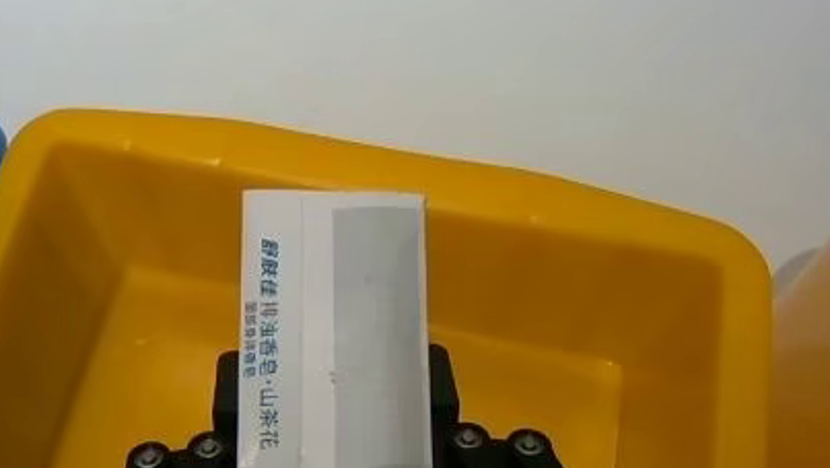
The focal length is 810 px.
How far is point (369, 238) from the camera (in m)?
0.154
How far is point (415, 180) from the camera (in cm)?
19.5
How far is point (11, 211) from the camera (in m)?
0.192
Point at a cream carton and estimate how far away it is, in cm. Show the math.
Pixel: (336, 363)
Opposite edges: (236, 373), (428, 364)
Size in pixels = sqrt((428 - 236)^2 + (373 - 364)^2) = 192 px
Real size ≈ 3.5 cm
Distance = focal length * real size / size in pixels = 810 * 3.5 / 192 = 14.8 cm
